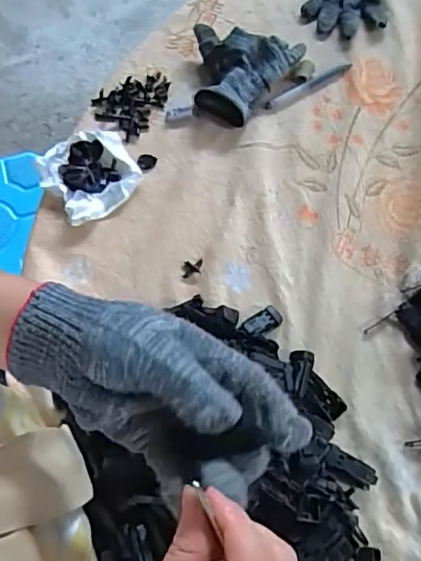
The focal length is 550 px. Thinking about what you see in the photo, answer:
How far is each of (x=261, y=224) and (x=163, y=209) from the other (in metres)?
0.107

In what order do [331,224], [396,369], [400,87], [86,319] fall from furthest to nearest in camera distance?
[400,87]
[331,224]
[396,369]
[86,319]

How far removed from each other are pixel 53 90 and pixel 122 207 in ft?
4.398

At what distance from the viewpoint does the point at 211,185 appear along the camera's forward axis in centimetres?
60.2

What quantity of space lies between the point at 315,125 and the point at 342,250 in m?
0.164

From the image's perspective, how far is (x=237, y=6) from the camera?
718 millimetres

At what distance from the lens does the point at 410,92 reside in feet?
2.134

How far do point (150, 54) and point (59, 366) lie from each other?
51.5 centimetres

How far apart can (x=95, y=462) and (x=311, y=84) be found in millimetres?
487

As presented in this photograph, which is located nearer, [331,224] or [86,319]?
[86,319]

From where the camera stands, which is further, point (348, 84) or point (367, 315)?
point (348, 84)

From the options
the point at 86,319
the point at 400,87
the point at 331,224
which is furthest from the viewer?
the point at 400,87

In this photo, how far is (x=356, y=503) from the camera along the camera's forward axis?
487mm

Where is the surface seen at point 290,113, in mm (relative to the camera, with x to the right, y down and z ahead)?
(95, -199, 642)

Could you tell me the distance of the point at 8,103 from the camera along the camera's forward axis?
1732 mm

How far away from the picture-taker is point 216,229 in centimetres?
58.0

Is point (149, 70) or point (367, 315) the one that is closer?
point (367, 315)

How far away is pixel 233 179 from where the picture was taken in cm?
60.6

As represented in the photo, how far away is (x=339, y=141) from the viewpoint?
63.0 centimetres

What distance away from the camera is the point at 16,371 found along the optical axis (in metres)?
0.321

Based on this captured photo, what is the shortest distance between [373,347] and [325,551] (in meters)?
0.189

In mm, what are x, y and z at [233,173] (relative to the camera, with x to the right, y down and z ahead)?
(25, -121, 608)

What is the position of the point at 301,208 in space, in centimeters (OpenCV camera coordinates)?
(9.9, -8.1, 59.9)
